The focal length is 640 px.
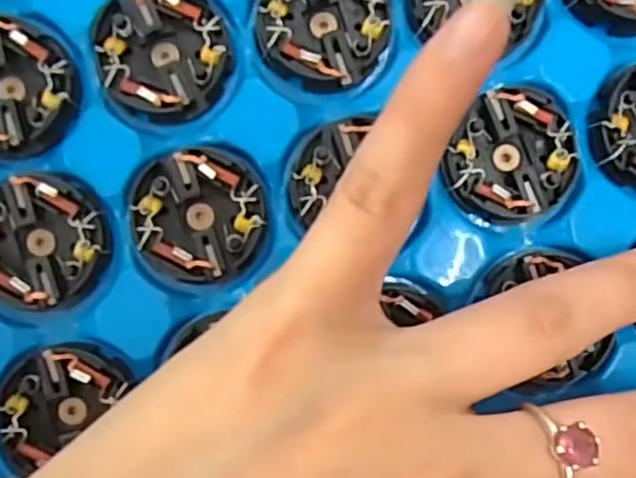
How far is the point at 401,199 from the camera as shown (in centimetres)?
11.5

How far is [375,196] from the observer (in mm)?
115

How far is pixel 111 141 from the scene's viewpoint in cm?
15.3

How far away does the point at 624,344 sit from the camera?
15.8cm

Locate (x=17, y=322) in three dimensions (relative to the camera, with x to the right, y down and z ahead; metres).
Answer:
(-0.071, 0.020, 0.149)

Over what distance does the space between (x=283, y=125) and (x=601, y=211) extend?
0.266 ft

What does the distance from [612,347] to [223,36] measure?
0.121 metres

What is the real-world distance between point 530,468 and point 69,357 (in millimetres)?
101

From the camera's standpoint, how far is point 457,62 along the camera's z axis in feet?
0.358

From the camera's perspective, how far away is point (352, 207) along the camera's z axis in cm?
11.6

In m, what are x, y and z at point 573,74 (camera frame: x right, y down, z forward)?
(0.063, -0.040, 0.161)

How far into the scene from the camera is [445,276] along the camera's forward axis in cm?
15.7

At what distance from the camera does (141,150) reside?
153 mm

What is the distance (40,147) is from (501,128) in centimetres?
10.9

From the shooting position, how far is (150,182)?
0.150 m

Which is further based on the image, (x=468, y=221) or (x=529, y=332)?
(x=468, y=221)

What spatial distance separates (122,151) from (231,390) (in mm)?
72

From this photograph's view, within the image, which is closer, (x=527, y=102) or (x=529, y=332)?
(x=529, y=332)

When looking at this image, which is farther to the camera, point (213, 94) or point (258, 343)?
point (213, 94)

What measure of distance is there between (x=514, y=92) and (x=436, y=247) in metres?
0.041

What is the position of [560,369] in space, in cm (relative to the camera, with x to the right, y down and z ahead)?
(5.7, 3.1, 15.1)
